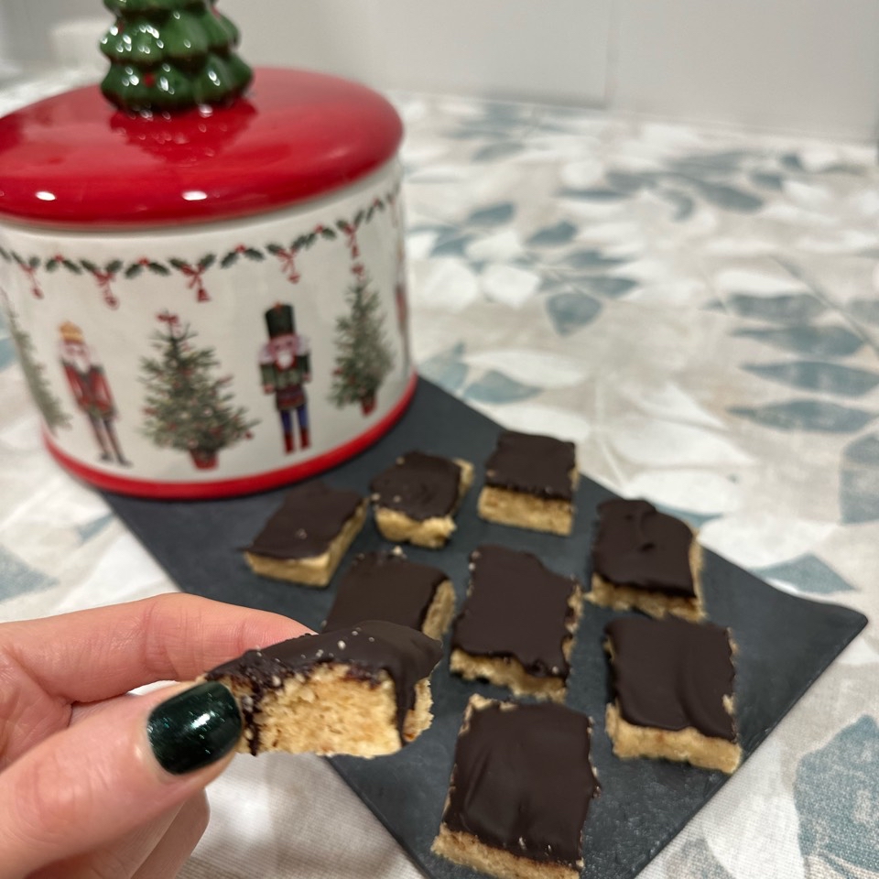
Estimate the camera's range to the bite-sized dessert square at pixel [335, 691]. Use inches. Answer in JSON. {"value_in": 7.5}
